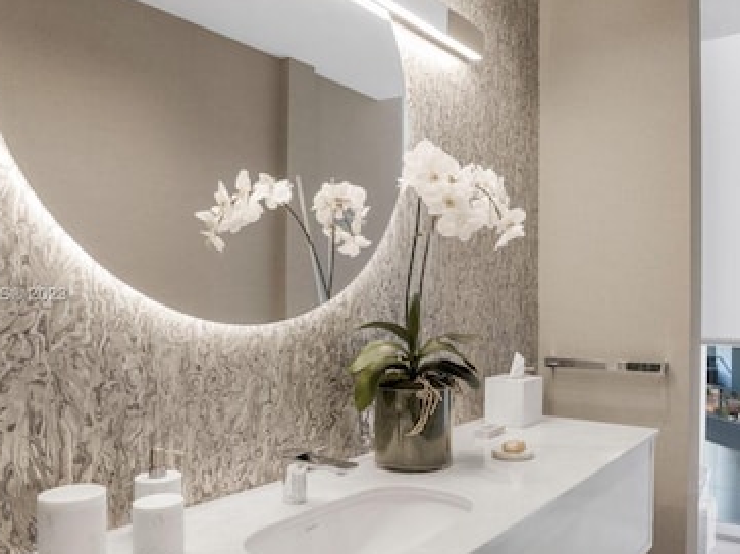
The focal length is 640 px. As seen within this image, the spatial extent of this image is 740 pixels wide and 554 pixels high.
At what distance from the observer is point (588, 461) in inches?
58.8

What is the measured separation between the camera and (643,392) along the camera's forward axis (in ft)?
7.13

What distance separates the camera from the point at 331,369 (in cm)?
156

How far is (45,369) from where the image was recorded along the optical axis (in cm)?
109

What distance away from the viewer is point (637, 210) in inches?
86.7

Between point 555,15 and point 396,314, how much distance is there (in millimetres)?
1456

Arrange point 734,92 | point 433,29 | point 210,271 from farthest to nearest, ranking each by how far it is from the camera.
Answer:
point 734,92 → point 433,29 → point 210,271

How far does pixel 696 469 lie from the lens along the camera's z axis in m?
2.19

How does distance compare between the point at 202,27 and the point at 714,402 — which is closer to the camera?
the point at 202,27

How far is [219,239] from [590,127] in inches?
61.6

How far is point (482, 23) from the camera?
216 cm

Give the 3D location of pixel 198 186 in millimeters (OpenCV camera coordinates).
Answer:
(-322, -174, 1308)

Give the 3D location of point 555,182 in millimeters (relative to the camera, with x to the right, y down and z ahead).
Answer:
(722, -366, 2413)

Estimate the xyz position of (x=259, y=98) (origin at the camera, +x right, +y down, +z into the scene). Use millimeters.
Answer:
(-224, -377, 1420)

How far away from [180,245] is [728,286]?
2.39 metres

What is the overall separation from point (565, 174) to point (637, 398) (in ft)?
2.89

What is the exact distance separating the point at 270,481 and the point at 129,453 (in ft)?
1.10

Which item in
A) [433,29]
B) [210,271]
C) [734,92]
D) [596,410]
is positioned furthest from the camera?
[734,92]

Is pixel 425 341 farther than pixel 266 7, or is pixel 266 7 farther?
pixel 425 341

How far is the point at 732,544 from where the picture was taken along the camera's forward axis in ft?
9.40

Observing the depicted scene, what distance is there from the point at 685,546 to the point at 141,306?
1960mm

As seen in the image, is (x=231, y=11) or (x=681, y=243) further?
(x=681, y=243)

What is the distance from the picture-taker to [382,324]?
153cm
